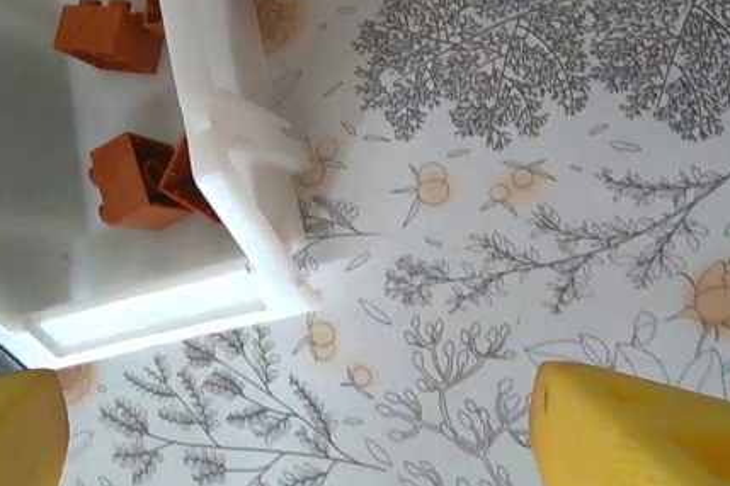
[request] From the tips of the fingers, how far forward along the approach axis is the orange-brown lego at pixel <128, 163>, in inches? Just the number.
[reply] 6.1
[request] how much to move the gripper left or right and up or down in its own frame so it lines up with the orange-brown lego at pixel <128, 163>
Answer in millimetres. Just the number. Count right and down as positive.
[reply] -61, 40
